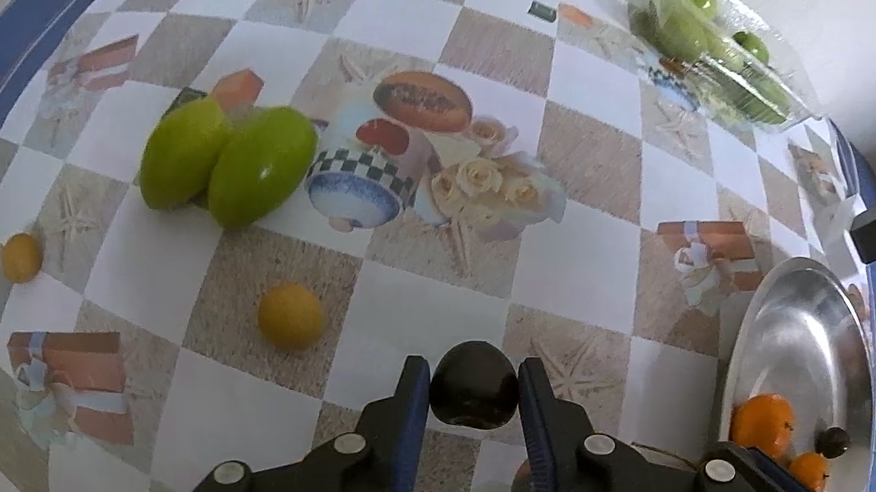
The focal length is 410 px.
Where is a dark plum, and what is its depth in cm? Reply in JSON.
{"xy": [473, 393], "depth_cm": 11.8}
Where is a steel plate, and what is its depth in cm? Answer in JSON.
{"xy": [810, 324], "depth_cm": 22.6}
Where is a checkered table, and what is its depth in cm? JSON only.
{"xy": [395, 16], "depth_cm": 21.8}
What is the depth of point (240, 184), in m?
0.139
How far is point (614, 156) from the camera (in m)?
0.221
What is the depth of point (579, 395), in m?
0.173
